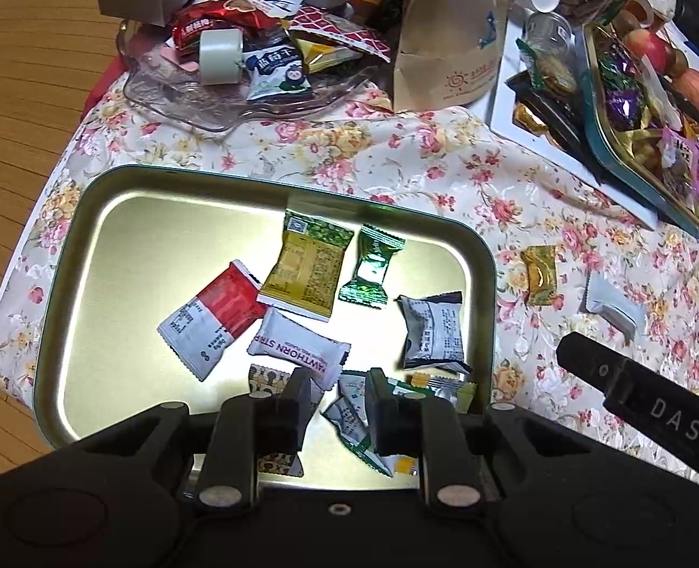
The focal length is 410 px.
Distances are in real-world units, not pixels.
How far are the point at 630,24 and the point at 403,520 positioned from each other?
711 millimetres

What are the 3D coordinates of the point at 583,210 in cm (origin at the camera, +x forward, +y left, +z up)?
(35.2, -23.4, 7.3)

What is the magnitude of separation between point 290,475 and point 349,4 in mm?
410

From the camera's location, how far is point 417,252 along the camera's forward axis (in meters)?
0.30

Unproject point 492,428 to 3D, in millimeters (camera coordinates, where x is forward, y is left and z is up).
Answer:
(87, -34, -34)

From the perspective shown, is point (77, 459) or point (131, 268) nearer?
point (77, 459)

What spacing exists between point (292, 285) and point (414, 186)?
0.425 ft

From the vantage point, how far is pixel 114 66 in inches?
11.30

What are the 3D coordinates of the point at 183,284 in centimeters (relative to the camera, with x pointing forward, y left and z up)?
(26.7, 11.6, 0.0)

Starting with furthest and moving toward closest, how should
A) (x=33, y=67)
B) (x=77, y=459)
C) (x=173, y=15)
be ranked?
(x=33, y=67) > (x=173, y=15) > (x=77, y=459)

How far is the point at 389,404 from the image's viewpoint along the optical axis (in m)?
0.10

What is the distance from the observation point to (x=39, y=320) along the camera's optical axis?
0.23 metres

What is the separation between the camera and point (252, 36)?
11.31 inches

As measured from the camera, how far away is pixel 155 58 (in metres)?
0.29

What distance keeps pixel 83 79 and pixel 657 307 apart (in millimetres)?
1031

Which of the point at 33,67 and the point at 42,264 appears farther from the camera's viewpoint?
the point at 33,67

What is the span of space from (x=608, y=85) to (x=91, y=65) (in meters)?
0.91

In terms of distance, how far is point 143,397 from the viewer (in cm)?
24.2

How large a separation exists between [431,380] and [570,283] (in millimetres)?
168

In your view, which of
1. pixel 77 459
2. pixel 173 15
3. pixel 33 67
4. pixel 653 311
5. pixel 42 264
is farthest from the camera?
pixel 33 67

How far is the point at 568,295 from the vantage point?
12.81 inches

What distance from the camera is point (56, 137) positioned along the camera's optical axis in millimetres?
596

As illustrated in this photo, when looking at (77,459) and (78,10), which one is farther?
(78,10)
